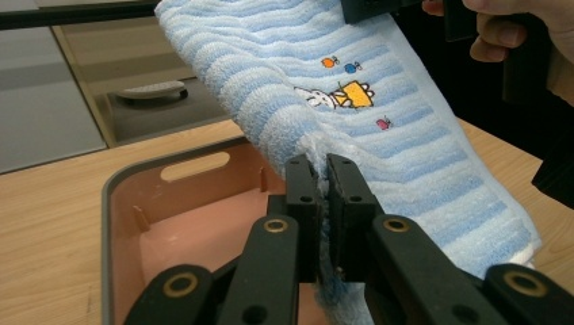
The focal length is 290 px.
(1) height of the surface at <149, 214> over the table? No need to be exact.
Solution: Its height is 21 mm.
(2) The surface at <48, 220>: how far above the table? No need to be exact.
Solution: It's 0 mm up.
